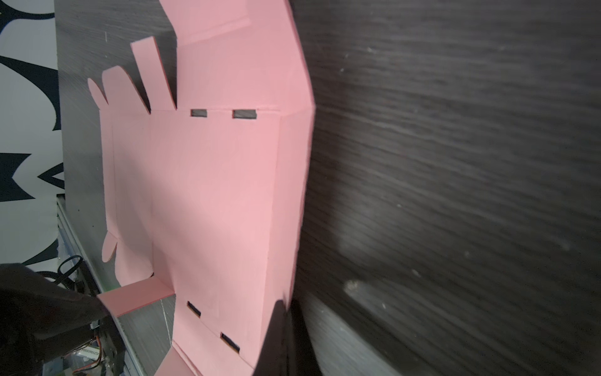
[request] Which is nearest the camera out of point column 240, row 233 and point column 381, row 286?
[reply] point column 381, row 286
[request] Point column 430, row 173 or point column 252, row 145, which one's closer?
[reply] point column 430, row 173
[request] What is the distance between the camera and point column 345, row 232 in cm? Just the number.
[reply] 9.3
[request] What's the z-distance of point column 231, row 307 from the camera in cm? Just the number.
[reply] 12.7
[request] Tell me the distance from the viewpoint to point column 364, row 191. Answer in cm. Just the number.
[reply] 8.6
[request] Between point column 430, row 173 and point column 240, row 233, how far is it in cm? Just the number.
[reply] 9.0
